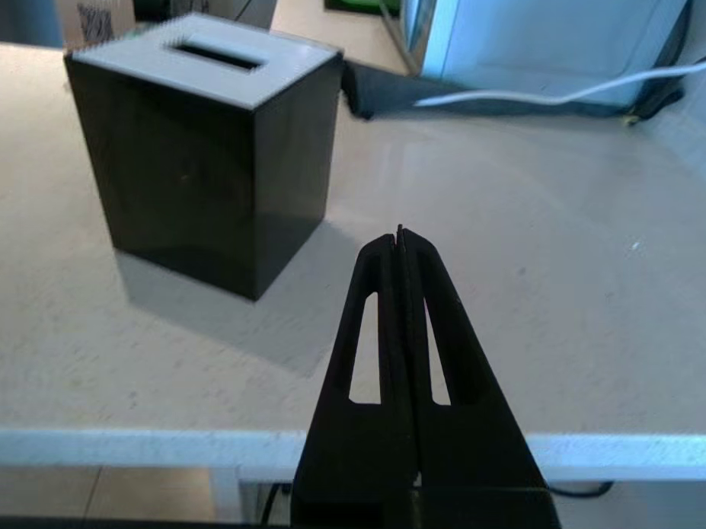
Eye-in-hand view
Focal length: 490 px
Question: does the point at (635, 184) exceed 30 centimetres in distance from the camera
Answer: Yes

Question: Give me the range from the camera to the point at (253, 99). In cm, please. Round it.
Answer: Close to 27 centimetres.

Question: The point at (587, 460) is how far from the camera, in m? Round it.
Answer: Depth: 0.32 metres.

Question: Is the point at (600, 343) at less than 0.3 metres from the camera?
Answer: No

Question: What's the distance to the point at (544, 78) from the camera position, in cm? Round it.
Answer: 70 centimetres, roughly.

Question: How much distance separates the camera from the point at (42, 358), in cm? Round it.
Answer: 30 centimetres, roughly.

